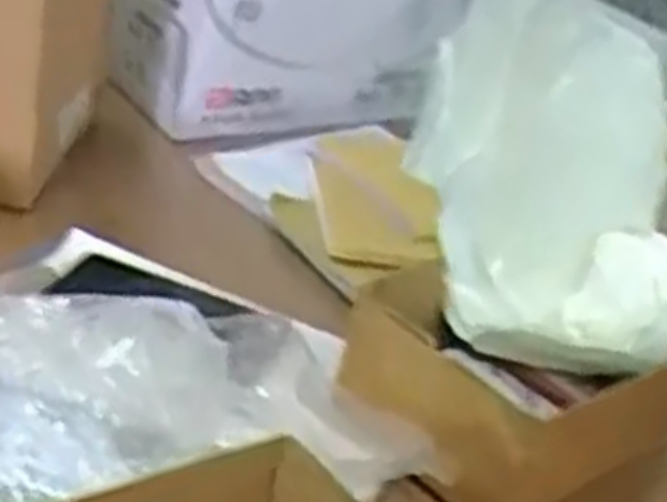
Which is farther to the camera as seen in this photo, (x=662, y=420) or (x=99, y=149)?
(x=99, y=149)

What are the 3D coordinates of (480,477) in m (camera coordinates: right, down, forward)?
(0.082, 0.126, 0.715)

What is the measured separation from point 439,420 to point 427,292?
0.420 ft

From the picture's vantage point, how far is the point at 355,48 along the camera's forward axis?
1136 mm

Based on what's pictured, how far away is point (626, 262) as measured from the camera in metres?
0.807

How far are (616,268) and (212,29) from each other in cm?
42.8

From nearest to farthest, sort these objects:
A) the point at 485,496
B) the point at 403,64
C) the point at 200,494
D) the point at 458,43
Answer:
the point at 200,494
the point at 485,496
the point at 458,43
the point at 403,64

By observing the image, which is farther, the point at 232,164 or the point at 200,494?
the point at 232,164

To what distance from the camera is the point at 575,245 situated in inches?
32.32

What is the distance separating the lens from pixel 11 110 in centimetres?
116.5

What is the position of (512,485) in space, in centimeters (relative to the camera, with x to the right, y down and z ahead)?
(9.9, 13.0, 70.9)

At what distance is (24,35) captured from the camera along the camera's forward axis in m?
1.034

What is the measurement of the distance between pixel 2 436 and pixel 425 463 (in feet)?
0.760

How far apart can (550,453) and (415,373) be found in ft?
0.280

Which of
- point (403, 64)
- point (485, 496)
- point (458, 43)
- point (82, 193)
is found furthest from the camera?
point (403, 64)

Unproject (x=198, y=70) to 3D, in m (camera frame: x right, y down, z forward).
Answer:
(-0.119, -0.159, 1.101)

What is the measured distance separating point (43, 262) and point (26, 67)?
0.281 m

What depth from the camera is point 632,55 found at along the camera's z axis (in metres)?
0.807

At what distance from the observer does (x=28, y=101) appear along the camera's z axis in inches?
45.24

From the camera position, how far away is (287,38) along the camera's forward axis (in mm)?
1091

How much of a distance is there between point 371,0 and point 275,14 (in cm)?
8.7

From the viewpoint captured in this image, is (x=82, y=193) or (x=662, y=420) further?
(x=82, y=193)

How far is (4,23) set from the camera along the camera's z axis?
1011mm
